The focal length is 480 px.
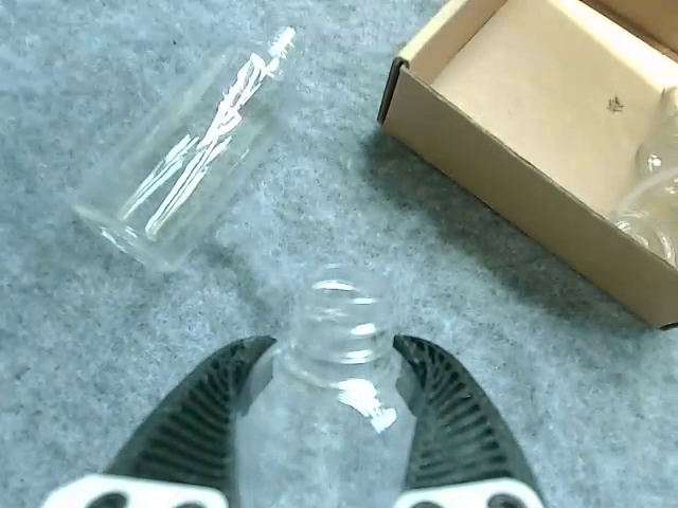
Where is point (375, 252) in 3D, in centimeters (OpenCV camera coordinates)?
(1.0, -0.1, 19.6)

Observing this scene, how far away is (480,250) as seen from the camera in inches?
7.94

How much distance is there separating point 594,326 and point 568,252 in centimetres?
3.2

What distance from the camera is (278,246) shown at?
0.192 meters

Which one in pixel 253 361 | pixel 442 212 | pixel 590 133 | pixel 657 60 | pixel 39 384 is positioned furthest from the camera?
pixel 657 60

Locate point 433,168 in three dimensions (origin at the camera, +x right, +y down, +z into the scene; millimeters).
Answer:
(37, -38, 213)

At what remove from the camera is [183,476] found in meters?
0.078

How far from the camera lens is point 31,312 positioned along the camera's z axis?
17.3cm

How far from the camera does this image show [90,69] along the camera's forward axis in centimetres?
21.2

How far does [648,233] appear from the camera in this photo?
212mm

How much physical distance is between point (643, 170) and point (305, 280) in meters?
0.167

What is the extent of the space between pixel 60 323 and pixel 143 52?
12.6 cm

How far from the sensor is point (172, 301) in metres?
0.180

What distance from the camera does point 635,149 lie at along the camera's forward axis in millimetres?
229

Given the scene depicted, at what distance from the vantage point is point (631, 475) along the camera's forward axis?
17.5 centimetres

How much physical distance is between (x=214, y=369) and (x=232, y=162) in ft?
0.401

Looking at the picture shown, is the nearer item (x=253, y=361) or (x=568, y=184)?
(x=253, y=361)

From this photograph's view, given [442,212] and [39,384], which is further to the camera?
[442,212]

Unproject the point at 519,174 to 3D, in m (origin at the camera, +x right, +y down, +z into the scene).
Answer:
(0.063, -0.030, 0.179)

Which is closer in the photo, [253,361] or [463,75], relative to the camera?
[253,361]

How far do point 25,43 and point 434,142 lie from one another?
188 mm

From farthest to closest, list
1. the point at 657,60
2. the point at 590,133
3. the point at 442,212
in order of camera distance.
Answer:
the point at 657,60, the point at 590,133, the point at 442,212

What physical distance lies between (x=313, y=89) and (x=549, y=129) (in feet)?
0.372
